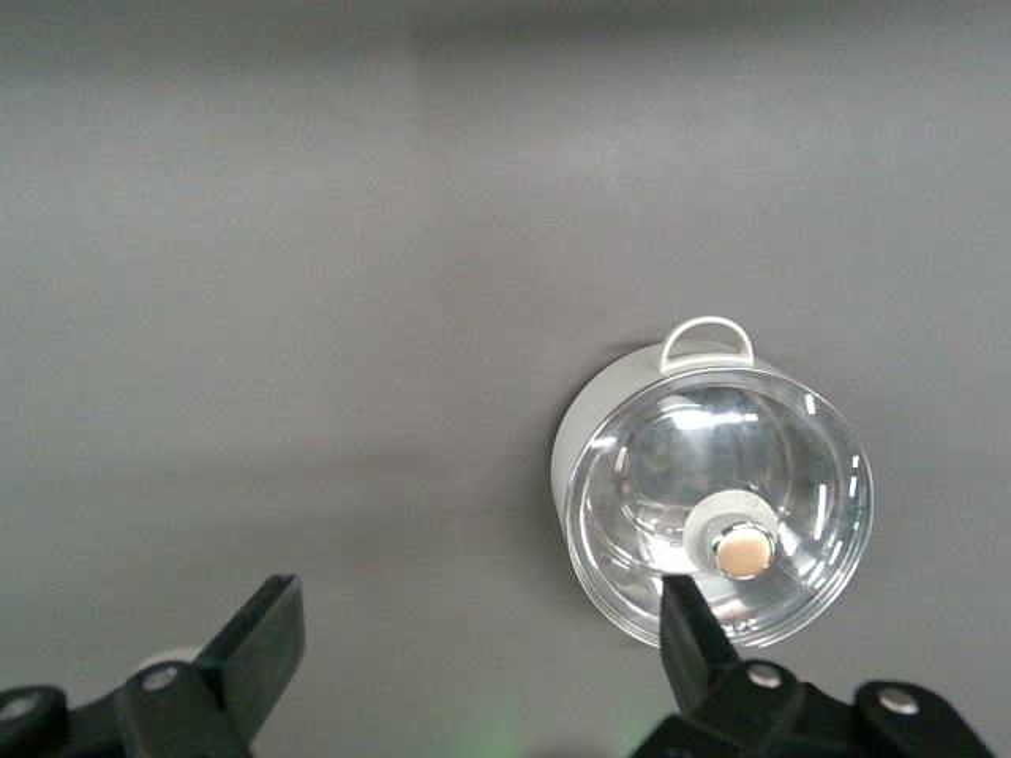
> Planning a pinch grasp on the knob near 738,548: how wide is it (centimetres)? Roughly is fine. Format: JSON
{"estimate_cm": 4}
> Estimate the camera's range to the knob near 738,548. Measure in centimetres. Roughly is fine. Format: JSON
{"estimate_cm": 42}
